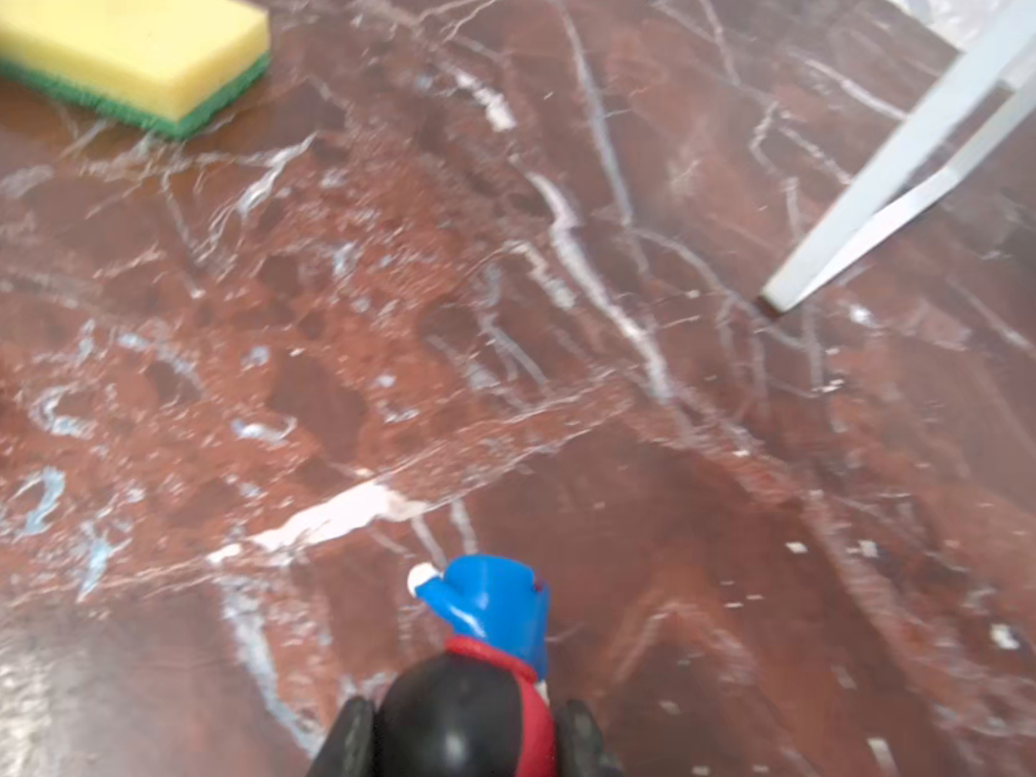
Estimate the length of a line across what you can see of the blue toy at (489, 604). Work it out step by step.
Actual size ≈ 1.4 cm
Edge pixels: (471, 637), (513, 561)
Size in pixels = sqrt((513 - 471)^2 + (637 - 561)^2) = 87 px
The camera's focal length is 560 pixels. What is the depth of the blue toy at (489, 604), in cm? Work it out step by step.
Distance = focal length * actual size / size in pixels = 560 * 1.4 / 87 = 9.0 cm
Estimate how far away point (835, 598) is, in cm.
16.3
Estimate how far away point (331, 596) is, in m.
0.135
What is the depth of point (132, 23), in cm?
20.9
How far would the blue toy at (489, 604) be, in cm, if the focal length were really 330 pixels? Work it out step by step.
Distance = focal length * actual size / size in pixels = 330 * 1.4 / 87 = 5.3 cm
